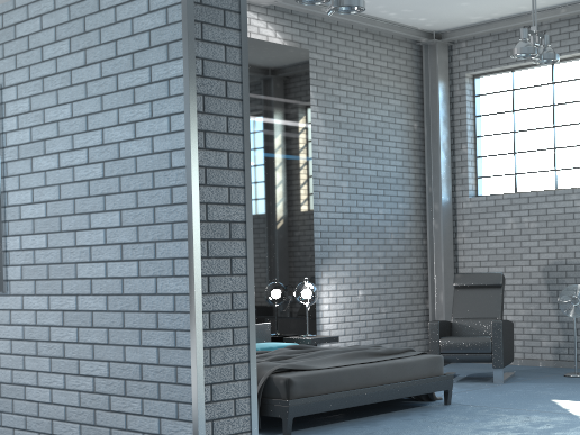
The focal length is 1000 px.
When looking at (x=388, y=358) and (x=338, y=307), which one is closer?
(x=388, y=358)

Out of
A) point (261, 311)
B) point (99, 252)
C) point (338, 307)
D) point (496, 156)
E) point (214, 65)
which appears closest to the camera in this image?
point (214, 65)

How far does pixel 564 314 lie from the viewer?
32.8ft

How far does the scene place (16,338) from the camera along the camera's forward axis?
16.2 feet

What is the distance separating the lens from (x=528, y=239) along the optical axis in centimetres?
1128

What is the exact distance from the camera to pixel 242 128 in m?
4.17

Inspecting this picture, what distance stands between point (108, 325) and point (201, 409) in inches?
26.9

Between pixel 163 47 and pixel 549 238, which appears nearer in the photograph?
pixel 163 47

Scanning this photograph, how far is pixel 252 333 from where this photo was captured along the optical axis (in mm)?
4137

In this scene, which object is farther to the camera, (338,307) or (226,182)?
(338,307)

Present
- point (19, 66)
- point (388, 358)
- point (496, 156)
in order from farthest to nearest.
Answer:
point (496, 156) → point (388, 358) → point (19, 66)

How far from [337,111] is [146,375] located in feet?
23.9

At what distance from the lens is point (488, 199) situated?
11709 mm

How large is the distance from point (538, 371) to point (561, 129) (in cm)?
279

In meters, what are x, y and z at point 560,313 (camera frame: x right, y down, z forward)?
(3.04, 1.07, 10.95)

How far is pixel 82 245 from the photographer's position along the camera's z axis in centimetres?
453

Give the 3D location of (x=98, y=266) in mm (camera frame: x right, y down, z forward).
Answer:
(-828, 218, 4441)

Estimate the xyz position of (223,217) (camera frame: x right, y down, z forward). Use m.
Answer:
(-0.27, 0.00, 4.08)

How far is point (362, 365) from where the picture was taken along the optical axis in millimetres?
7652

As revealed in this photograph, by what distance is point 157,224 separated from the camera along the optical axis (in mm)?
4134

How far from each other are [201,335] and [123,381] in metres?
0.55

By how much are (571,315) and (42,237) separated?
261 inches

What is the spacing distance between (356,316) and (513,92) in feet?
10.7
